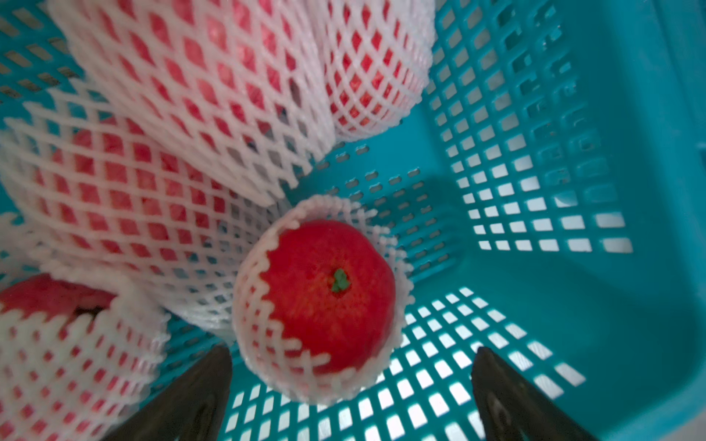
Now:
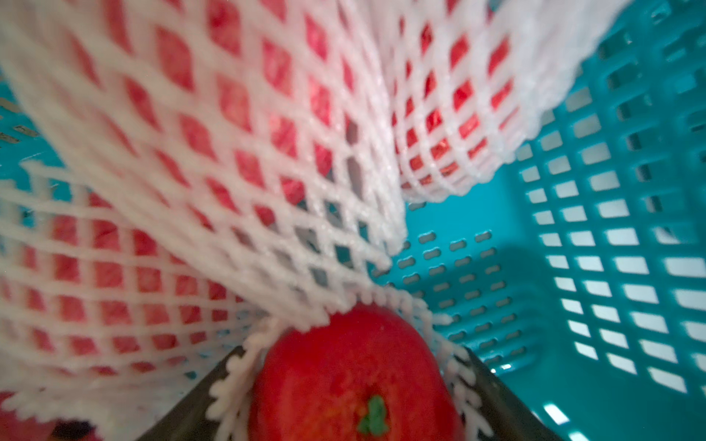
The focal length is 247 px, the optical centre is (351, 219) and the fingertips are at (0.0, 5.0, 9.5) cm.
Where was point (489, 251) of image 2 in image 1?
[419, 184]
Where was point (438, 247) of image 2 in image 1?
[380, 182]
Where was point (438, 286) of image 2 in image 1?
[382, 213]
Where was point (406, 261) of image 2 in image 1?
[357, 195]
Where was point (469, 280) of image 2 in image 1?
[405, 206]
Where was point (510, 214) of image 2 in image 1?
[432, 153]
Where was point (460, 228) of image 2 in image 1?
[396, 166]
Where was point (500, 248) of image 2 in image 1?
[426, 181]
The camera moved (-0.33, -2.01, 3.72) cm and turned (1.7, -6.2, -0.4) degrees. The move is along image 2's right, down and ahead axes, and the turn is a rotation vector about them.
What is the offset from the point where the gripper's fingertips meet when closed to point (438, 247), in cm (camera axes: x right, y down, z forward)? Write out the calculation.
Match in image 1: (380, 182)
Lens distortion: small, but non-square pixels can throw off triangulation
Depth by eye ≈ 13.9 cm
Right of the camera = (x − centre x) × depth ÷ focal length = (438 − 351) × 13.9 ÷ 247 = 4.9 cm
Down from the camera = (y − centre y) × depth ÷ focal length = (247 − 219) × 13.9 ÷ 247 = 1.6 cm
From the fingertips = (right, down, depth) − fingertips = (4.9, 1.6, 13.9) − (0.0, 5.0, 9.5) = (4.9, -3.4, 4.4) cm
Between the fingers? no
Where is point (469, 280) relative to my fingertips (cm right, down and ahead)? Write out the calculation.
Match in image 1: (405, 206)
Lens distortion: small, but non-square pixels can throw off triangulation
Depth by eye ≈ 13.9 cm
Right of the camera ≈ 6.6 cm
Down from the camera ≈ 3.2 cm
From the fingertips = (right, down, depth) − fingertips = (6.6, 3.2, 13.9) − (0.0, 5.0, 9.5) = (6.6, -1.8, 4.4) cm
Between the fingers? no
